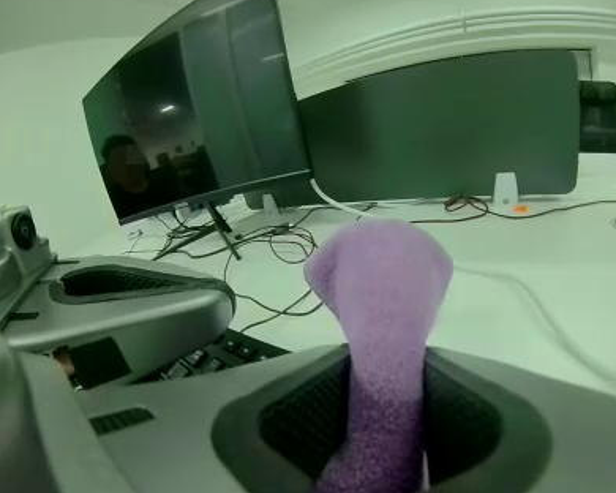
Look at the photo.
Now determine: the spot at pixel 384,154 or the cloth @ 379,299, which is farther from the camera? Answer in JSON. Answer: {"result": "spot at pixel 384,154"}
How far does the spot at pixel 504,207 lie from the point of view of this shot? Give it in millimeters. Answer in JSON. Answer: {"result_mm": 298}
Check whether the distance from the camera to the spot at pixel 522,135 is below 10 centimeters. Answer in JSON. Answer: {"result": false}
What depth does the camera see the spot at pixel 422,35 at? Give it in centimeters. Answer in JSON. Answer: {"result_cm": 200.9}
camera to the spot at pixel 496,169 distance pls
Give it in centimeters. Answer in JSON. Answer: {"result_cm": 29.6}
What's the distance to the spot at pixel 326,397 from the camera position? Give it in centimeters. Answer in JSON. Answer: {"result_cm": 8.0}
